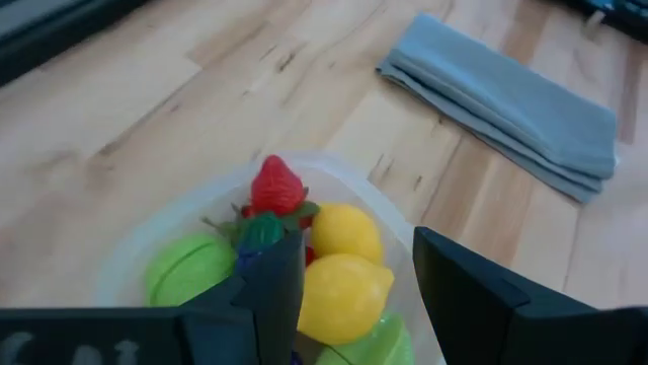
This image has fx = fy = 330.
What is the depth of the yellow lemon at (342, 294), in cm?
16.0
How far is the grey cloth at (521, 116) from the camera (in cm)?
30.5
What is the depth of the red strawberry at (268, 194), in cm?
19.2
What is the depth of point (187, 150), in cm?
25.2
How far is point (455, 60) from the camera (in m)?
0.33
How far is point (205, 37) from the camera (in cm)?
31.1
